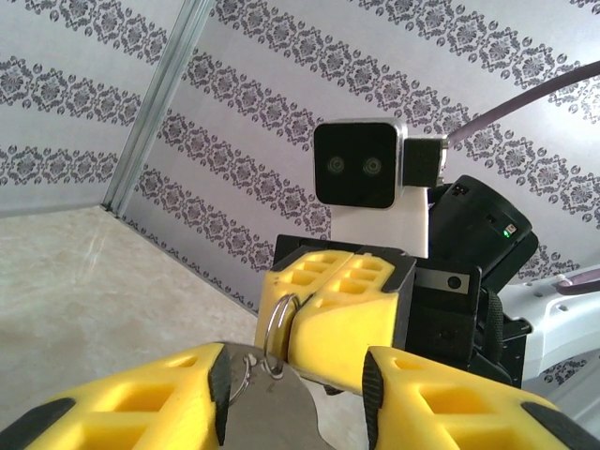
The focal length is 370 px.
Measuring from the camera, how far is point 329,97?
0.69 m

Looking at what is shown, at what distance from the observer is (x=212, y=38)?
2.407 feet

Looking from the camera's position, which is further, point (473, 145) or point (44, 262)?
point (473, 145)

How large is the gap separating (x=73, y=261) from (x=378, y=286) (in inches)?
22.61

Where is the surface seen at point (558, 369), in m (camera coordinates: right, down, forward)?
(0.473, 0.254, 0.652)

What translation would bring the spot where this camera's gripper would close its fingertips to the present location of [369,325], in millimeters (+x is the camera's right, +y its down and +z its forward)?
(23, -4, 22)

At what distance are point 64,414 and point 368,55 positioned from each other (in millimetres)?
712

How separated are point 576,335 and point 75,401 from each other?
13.05 inches

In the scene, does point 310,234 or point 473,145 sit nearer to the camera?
point 473,145

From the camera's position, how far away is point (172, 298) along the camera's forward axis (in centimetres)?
61.4

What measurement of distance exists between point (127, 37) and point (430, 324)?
70.2 cm

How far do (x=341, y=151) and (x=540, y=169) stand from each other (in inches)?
23.34

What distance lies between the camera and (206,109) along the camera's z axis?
76.0cm

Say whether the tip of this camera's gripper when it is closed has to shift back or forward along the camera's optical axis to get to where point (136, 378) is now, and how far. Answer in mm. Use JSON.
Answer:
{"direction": "back", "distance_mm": 21}

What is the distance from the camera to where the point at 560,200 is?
2.021ft

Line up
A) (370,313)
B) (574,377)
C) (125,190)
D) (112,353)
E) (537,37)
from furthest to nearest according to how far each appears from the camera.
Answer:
1. (125,190)
2. (574,377)
3. (537,37)
4. (112,353)
5. (370,313)

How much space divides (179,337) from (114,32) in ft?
1.68

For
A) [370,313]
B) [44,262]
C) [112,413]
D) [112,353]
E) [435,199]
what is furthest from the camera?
[44,262]

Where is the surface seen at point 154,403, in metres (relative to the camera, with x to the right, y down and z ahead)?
(-0.028, 0.035, 0.074)

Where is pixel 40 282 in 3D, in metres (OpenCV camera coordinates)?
(-0.342, 0.074, 0.494)

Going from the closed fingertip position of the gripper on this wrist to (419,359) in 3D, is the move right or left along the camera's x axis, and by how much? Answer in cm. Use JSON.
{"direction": "right", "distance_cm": 2.7}

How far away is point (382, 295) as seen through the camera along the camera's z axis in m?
0.12

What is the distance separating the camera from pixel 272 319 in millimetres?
112

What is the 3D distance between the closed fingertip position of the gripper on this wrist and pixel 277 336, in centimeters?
1.7

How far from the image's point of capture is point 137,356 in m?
0.47

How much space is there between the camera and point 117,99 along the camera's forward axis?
27.52 inches
